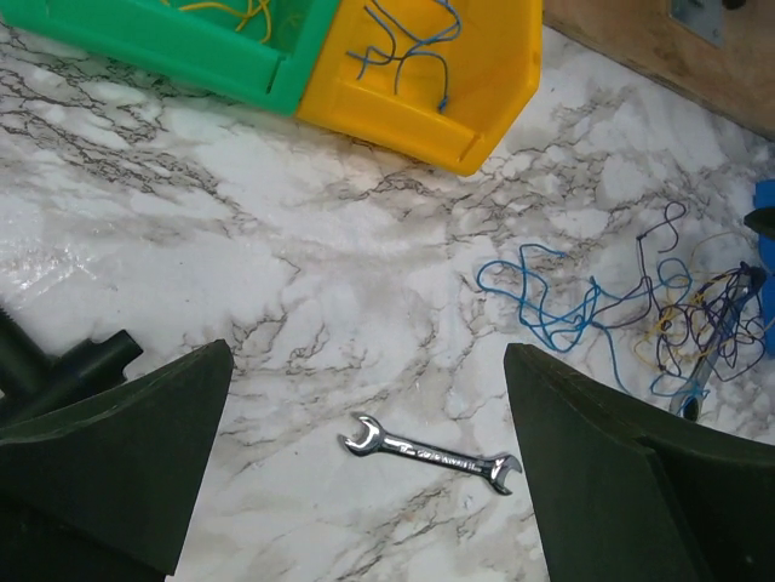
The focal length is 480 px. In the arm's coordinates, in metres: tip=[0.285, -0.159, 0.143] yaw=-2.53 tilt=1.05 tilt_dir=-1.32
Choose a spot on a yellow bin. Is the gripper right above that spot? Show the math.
Yellow bin: pixel (486, 61)
Spot straight below the gripper: (258, 346)
Offset right in the picture ≈ 0.124 m
Offset up in the picture ≈ 0.173 m
Picture right, in the arm's axes = (cos(yaw), sin(yaw)) = (cos(-2.53), sin(-2.53)) = (-0.819, -0.574)
Picture up, in the arm's axes = (-sin(yaw), cos(yaw)) = (0.574, -0.819)
Move = offset right × picture right + offset up × picture up = 0.124 × (-0.819, -0.574) + 0.173 × (0.574, -0.819) = (-0.002, -0.213) m
Target = tip + move = (0.285, -0.159) + (-0.002, -0.213) = (0.283, -0.372) m
Length of the move = √((-0.002)² + (-0.213)²) = 0.213 m
Lined up (within 0.02 m)? 0.213 ≥ 0.02, so no
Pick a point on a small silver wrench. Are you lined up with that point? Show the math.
Small silver wrench: pixel (375, 439)
Spot straight below the gripper: (258, 346)
Offset right in the picture ≈ 0.072 m
Offset up in the picture ≈ -0.058 m
Picture right, in the arm's axes = (cos(yaw), sin(yaw)) = (cos(-2.53), sin(-2.53)) = (-0.819, -0.574)
Picture up, in the arm's axes = (-sin(yaw), cos(yaw)) = (0.574, -0.819)
Move = offset right × picture right + offset up × picture up = 0.072 × (-0.819, -0.574) + (-0.058) × (0.574, -0.819) = (-0.092, 0.006) m
Target = tip + move = (0.285, -0.159) + (-0.092, 0.006) = (0.193, -0.153) m
Length of the move = √((-0.092)² + 0.006²) = 0.092 m
Lined up (within 0.02 m)? 0.092 ≥ 0.02, so no
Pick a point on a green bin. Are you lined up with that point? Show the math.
Green bin: pixel (195, 47)
Spot straight below the gripper: (258, 346)
Offset right in the picture ≈ -0.043 m
Offset up in the picture ≈ 0.133 m
Picture right, in the arm's axes = (cos(yaw), sin(yaw)) = (cos(-2.53), sin(-2.53)) = (-0.819, -0.574)
Picture up, in the arm's axes = (-sin(yaw), cos(yaw)) = (0.574, -0.819)
Move = offset right × picture right + offset up × picture up = -0.043 × (-0.819, -0.574) + 0.133 × (0.574, -0.819) = (0.112, -0.084) m
Target = tip + move = (0.285, -0.159) + (0.112, -0.084) = (0.397, -0.243) m
Length of the move = √(0.112² + (-0.084)²) = 0.140 m
Lined up (within 0.02 m)? 0.140 ≥ 0.02, so no
